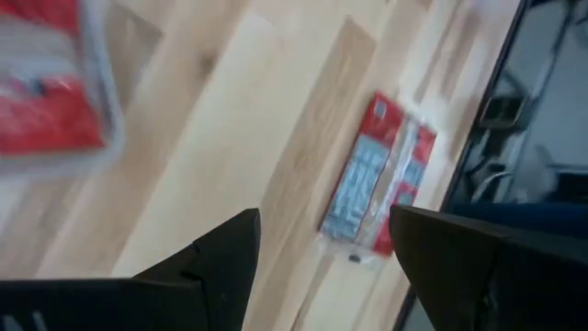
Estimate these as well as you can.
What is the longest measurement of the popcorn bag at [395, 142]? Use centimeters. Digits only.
16.2
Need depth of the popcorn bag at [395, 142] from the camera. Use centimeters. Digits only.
34.2
